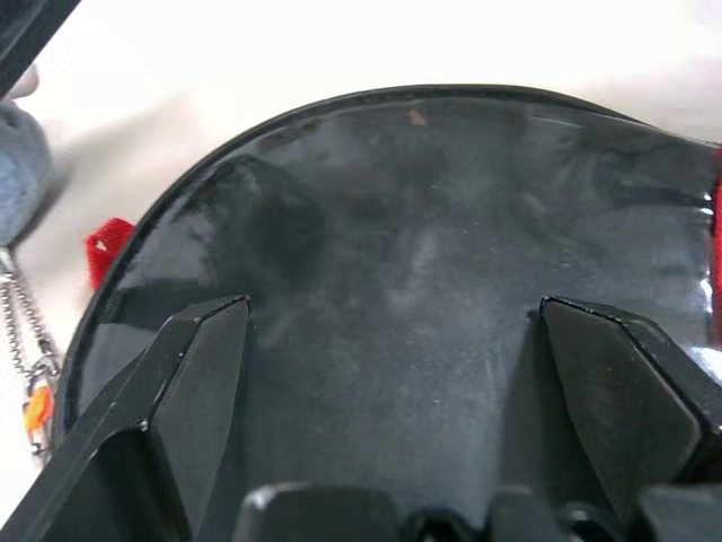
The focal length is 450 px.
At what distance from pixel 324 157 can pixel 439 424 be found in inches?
3.45

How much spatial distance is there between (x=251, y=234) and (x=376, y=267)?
0.038 m

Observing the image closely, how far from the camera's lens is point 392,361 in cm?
10.4

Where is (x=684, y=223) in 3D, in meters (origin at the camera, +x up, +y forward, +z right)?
(0.013, 0.114, 0.084)

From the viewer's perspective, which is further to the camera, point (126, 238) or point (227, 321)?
point (126, 238)

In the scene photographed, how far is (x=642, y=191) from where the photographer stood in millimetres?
120

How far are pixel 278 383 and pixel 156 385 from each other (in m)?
0.041

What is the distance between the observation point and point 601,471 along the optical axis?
74mm

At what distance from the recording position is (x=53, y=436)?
0.312ft

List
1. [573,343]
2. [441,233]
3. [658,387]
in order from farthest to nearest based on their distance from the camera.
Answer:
[441,233]
[573,343]
[658,387]

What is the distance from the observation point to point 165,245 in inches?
4.97

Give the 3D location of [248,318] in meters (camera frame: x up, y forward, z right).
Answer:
(-0.012, 0.114, -0.028)

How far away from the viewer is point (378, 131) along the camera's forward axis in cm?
14.4

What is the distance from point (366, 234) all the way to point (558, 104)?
0.242 ft

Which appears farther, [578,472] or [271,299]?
[271,299]

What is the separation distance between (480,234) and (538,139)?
0.039 meters

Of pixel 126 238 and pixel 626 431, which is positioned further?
pixel 126 238

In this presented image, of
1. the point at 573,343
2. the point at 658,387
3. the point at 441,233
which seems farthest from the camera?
the point at 441,233

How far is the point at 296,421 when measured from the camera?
0.316ft

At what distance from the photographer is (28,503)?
5.2 cm

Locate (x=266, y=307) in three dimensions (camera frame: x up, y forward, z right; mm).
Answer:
(-9, 115, -24)

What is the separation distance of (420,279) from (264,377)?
4.6 centimetres

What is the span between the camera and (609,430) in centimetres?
7.4
